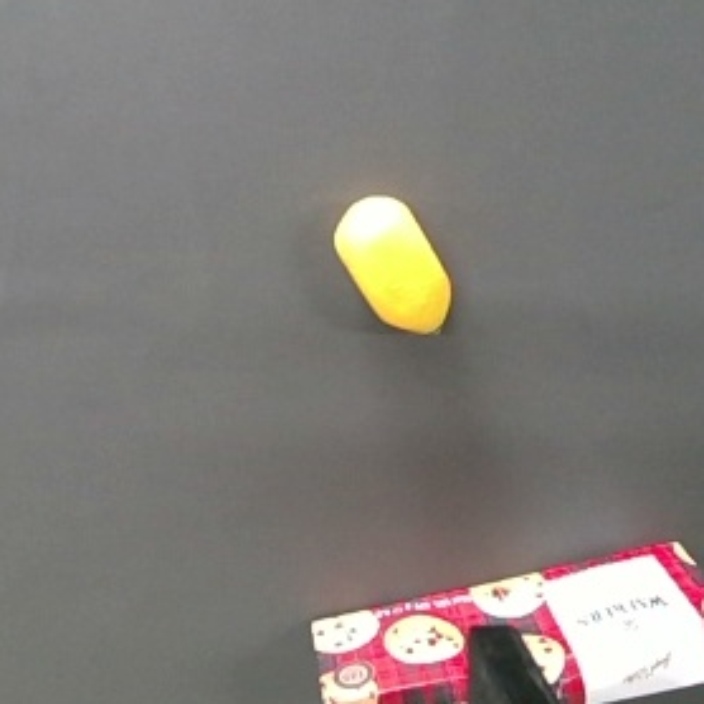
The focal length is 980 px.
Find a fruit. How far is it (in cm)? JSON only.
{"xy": [391, 267], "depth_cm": 56.1}
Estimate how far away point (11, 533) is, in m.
0.62
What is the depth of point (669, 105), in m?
0.56
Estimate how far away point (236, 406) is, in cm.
60.5
